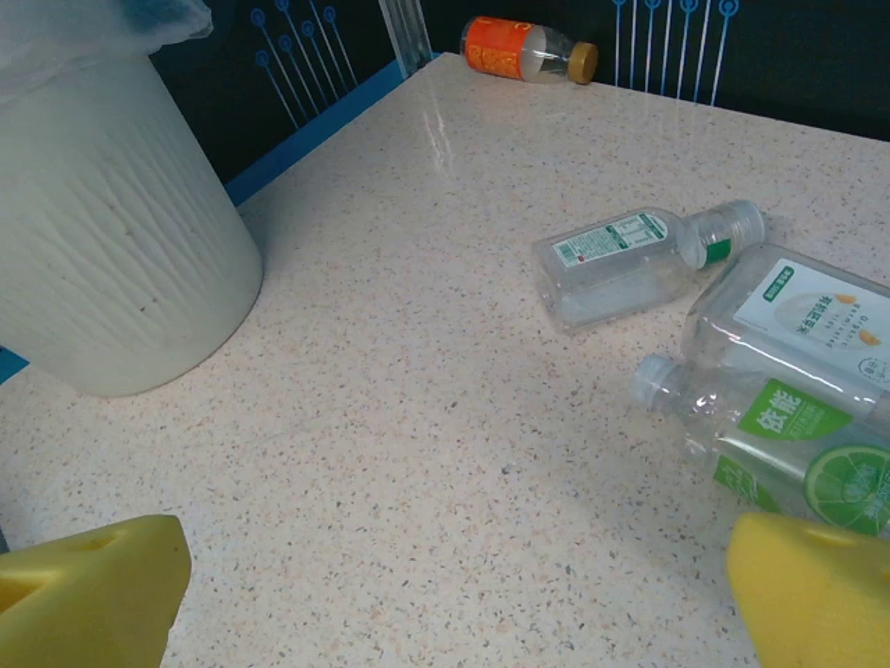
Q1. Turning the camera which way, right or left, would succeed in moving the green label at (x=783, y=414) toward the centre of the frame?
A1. Right

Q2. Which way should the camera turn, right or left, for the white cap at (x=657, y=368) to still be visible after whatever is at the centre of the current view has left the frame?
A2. Right

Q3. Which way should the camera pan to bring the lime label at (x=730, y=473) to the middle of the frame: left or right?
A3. Right

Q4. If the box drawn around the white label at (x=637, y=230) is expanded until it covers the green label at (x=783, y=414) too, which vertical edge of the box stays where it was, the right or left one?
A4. Left

